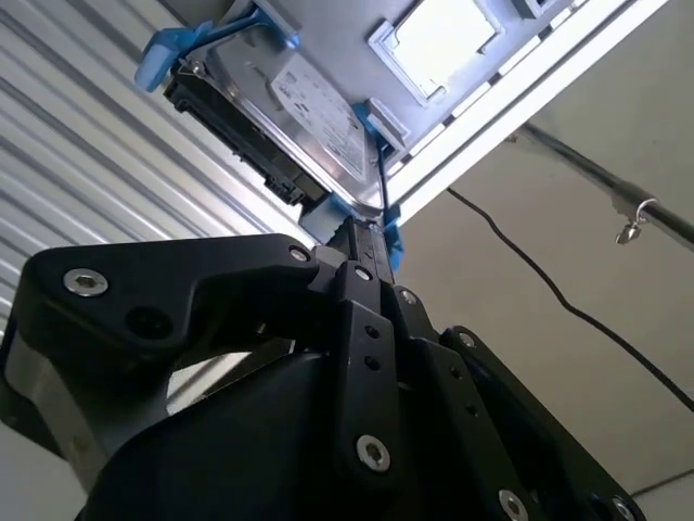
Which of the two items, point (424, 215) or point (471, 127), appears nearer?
point (471, 127)

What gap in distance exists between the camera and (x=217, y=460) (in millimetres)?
60

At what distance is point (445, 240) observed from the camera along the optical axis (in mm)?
1269

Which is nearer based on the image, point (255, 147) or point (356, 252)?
point (356, 252)

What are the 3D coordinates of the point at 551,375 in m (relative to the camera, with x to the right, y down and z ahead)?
(0.779, 0.441, 1.609)

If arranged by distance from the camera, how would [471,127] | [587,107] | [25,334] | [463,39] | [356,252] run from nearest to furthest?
[25,334] < [356,252] < [463,39] < [471,127] < [587,107]

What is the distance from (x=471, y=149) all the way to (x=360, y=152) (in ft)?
0.427

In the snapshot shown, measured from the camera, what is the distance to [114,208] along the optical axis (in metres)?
0.342

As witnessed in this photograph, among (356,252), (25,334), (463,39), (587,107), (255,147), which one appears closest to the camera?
(25,334)

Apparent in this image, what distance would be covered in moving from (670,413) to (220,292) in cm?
206.3

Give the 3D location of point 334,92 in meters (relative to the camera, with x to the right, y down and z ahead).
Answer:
(-0.006, -0.099, 0.257)

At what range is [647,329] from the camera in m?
1.447

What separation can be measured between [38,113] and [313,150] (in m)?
0.249

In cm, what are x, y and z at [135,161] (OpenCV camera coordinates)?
(-15.8, -7.3, 32.1)

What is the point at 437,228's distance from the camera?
124.6 centimetres

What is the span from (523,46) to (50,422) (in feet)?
1.006

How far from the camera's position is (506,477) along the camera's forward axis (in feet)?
0.232

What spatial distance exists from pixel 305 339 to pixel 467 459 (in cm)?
5.4

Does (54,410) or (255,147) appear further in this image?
(255,147)

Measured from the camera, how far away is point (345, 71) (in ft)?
0.913

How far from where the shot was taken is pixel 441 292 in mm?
1380

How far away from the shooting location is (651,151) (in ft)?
3.679

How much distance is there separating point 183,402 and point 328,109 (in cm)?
36.4
